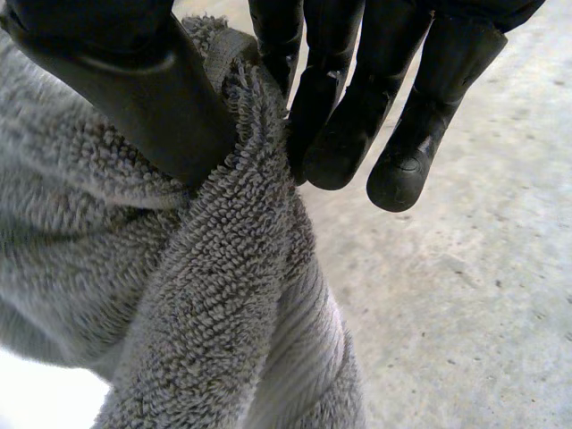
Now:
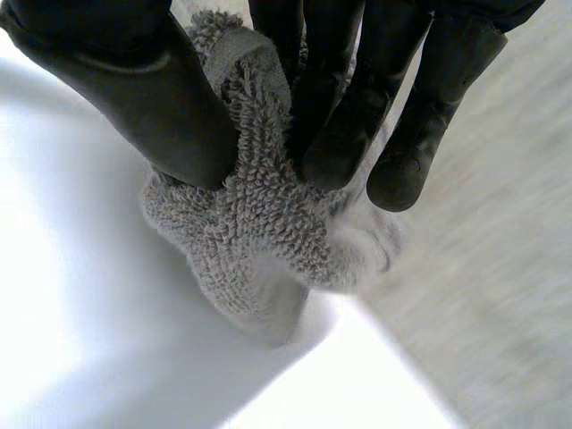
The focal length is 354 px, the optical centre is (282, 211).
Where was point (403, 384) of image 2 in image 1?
out of view
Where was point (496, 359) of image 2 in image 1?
out of view
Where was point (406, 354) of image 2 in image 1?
out of view
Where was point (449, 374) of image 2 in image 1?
out of view
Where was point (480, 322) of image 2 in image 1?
out of view
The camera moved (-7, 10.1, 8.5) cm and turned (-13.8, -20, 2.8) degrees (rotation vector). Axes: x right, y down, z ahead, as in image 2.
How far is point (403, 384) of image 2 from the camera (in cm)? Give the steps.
In image 1: out of view, so can't triangulate
Depth by eye ≈ 50.2 cm
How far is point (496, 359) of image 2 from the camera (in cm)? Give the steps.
In image 1: out of view, so can't triangulate
Depth by eye ≈ 52.3 cm
